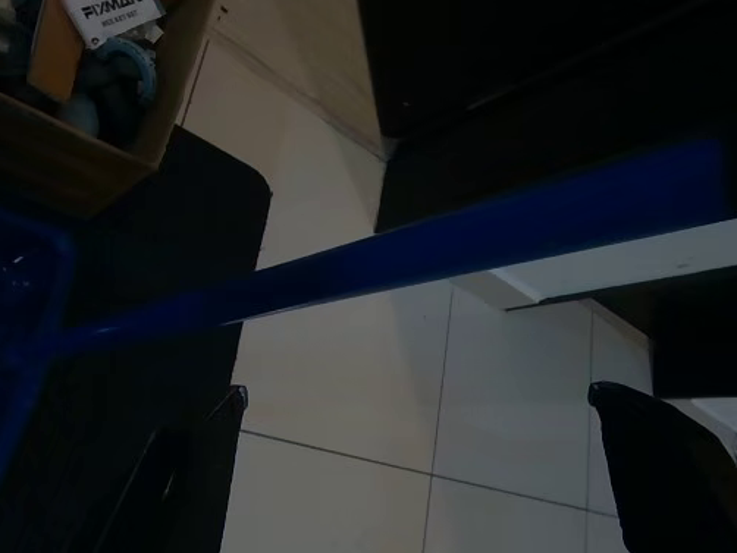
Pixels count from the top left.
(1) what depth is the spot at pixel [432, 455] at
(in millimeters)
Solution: Approx. 910 mm
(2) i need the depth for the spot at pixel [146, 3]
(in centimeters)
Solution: Approx. 54.6 cm
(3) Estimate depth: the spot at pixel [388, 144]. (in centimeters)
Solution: Approx. 94.8 cm
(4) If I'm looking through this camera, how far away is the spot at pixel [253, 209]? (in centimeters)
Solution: Approx. 77.0 cm
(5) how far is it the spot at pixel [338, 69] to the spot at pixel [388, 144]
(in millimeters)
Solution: Approx. 138 mm
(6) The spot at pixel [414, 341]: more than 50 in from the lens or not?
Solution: No
